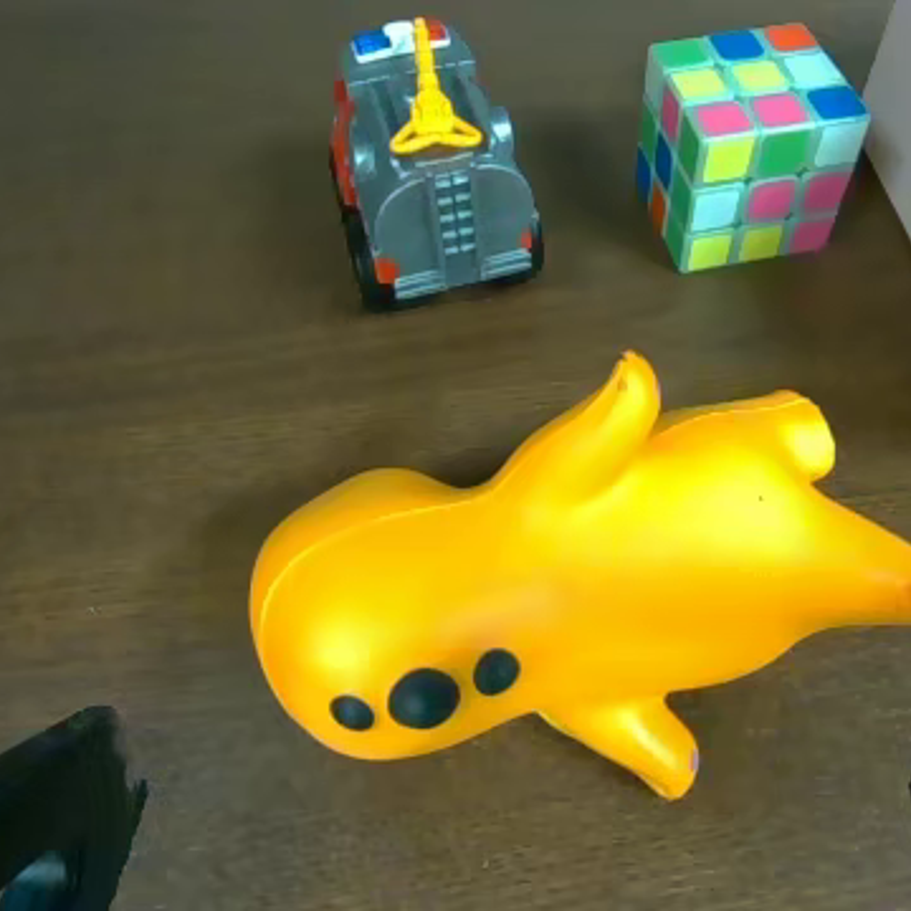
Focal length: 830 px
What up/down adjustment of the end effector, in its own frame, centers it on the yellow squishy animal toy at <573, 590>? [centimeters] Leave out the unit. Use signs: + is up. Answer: -2.4
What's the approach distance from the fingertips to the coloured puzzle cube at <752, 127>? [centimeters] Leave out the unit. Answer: 19.8
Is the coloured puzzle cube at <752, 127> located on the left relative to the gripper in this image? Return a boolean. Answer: false
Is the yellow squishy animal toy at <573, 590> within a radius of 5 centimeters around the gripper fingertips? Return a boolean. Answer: false
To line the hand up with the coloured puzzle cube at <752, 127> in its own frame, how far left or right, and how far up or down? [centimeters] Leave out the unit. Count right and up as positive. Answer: 6.6, 5.3
